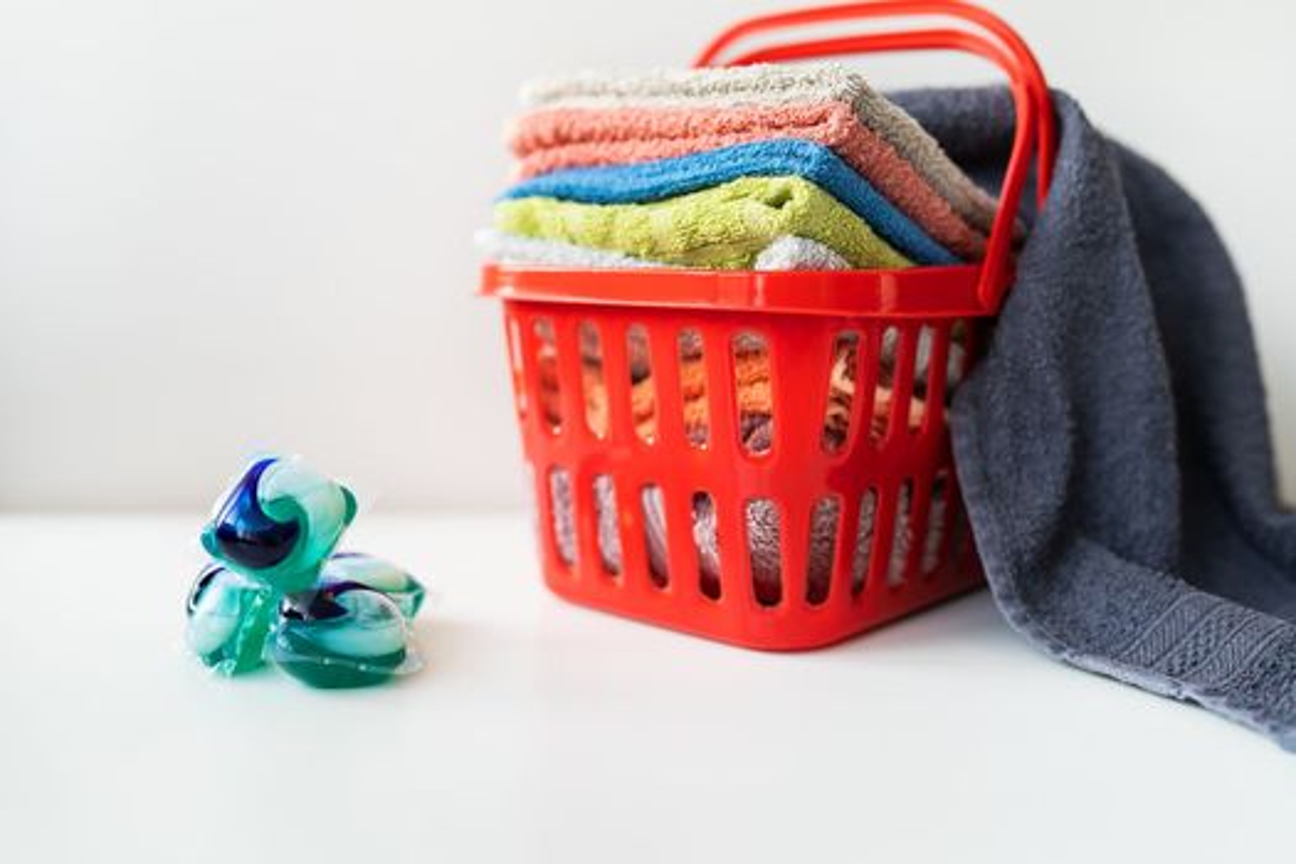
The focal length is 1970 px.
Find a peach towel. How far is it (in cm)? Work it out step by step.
Location: (736, 127)
Opposite edges: (519, 122), (983, 235)
Apparent span = sqrt((983 - 519)^2 + (235 - 122)^2) = 478 px
True span ≈ 16.0 cm
Depth = focal length * true span / apparent span = 1970 * 16.0 / 478 = 65.9 cm
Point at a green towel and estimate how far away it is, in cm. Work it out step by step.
Location: (704, 223)
Opposite edges: (497, 218), (907, 262)
Apparent span = sqrt((907 - 497)^2 + (262 - 218)^2) = 412 px
True span ≈ 13.1 cm
Depth = focal length * true span / apparent span = 1970 * 13.1 / 412 = 62.6 cm
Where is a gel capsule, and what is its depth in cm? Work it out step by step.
Location: (339, 635)
Opposite edges: (275, 635), (406, 638)
Apparent span = sqrt((406 - 275)^2 + (638 - 635)^2) = 131 px
True span ≈ 4.1 cm
Depth = focal length * true span / apparent span = 1970 * 4.1 / 131 = 61.7 cm
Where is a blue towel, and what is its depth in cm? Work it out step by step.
Location: (734, 169)
Opposite edges: (512, 188), (956, 257)
Apparent span = sqrt((956 - 512)^2 + (257 - 188)^2) = 449 px
True span ≈ 14.6 cm
Depth = focal length * true span / apparent span = 1970 * 14.6 / 449 = 64.1 cm
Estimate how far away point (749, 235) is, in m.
0.62
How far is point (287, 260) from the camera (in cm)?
83.2
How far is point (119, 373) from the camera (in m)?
0.84
